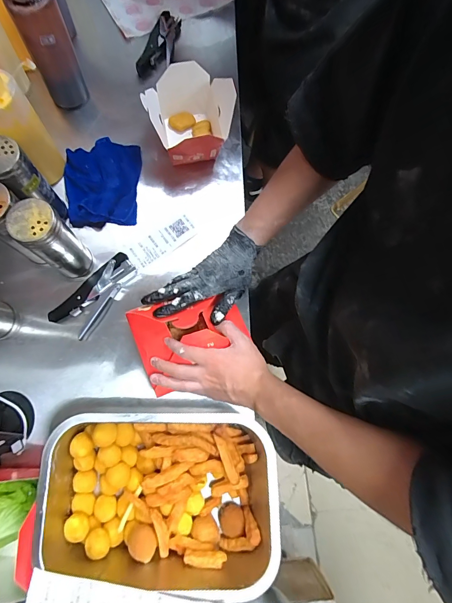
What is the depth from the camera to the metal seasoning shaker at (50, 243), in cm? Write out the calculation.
Opposite edges: (12, 206), (92, 273)
Physical size across the view: about 16.1 cm
Size in the image = sqrt((92 - 12)^2 + (273 - 206)^2) = 104 px
Focal length: about 340 px
Depth = focal length * physical size / size in the image = 340 * 16.1 / 104 = 52.6 cm
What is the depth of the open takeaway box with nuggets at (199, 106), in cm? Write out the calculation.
Opposite edges: (188, 61), (188, 164)
Physical size across the view: about 19.9 cm
Size in the image = 164 - 61 = 103 px
Depth = focal length * physical size / size in the image = 340 * 19.9 / 103 = 65.7 cm
